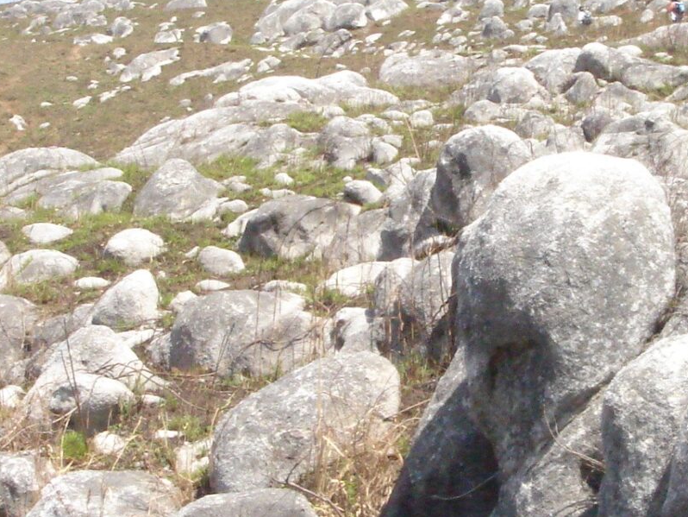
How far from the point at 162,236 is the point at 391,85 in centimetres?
832

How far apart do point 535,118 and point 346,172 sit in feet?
6.75

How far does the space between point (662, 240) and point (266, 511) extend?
7.45ft

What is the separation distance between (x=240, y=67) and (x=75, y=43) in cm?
815

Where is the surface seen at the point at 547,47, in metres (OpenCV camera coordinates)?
(3.27, -3.37, 20.87)

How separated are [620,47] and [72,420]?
11.1 metres

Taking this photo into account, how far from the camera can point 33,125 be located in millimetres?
24156

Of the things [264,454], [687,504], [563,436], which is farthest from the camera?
[264,454]

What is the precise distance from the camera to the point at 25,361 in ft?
32.2

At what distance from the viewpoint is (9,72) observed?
2928 centimetres

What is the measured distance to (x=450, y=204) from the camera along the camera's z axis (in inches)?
390

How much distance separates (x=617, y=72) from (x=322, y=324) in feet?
26.7

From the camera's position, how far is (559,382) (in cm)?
551

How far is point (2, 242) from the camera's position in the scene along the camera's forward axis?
12713mm

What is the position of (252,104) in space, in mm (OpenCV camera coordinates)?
(-1218, -2062, 17815)

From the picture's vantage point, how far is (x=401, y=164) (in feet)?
43.1

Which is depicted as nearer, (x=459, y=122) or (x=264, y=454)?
(x=264, y=454)

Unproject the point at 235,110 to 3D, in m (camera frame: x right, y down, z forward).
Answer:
(-1.40, -1.94, 17.43)

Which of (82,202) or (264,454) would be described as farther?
(82,202)

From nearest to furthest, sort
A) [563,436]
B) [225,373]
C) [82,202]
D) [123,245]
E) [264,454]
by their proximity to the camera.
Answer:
[563,436], [264,454], [225,373], [123,245], [82,202]

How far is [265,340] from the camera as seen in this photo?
8822mm

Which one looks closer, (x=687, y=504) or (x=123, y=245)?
(x=687, y=504)

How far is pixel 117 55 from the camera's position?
30.5m
